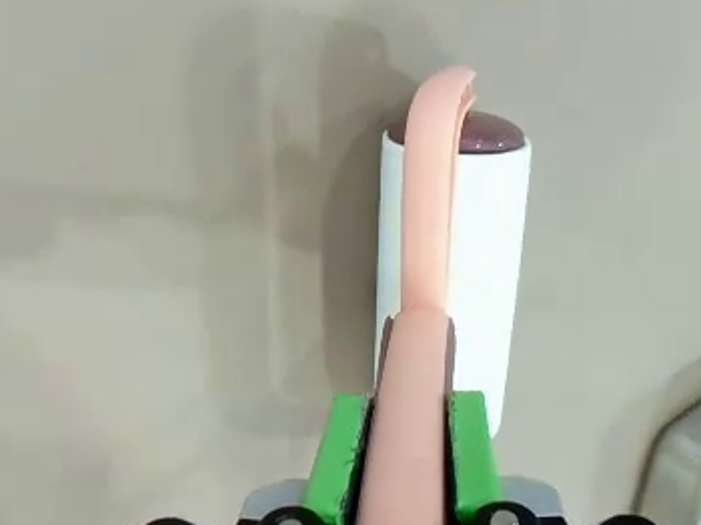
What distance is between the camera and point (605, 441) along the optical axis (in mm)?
380

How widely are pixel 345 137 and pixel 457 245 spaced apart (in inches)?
1.95

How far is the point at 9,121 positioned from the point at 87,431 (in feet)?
0.302

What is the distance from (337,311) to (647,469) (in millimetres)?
300

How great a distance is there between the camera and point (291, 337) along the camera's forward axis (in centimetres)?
23.1

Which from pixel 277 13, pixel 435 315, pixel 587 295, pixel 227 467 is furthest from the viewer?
pixel 587 295

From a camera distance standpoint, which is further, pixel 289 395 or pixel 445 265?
pixel 289 395

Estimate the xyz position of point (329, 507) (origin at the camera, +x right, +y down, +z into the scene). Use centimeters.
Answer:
(-0.4, 4.0, 11.4)

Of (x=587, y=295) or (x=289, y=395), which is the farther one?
(x=587, y=295)

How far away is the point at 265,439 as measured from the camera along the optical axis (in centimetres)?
23.9

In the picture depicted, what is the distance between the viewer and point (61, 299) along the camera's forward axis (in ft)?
0.599

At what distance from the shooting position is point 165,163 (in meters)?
0.187

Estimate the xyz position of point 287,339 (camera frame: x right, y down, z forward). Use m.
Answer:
(-0.020, 0.025, 0.230)

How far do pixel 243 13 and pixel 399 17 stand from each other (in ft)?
0.171

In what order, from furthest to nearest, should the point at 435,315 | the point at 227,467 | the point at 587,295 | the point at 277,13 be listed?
the point at 587,295 → the point at 227,467 → the point at 277,13 → the point at 435,315

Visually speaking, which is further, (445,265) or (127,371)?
(127,371)

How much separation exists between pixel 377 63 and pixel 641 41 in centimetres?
14.0

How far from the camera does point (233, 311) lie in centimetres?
21.5

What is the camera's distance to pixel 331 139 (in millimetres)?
214

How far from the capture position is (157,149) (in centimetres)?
18.4

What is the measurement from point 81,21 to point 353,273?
118 mm

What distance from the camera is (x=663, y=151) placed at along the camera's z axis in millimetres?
319

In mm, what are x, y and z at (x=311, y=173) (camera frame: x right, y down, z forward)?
(-12, -26, 214)
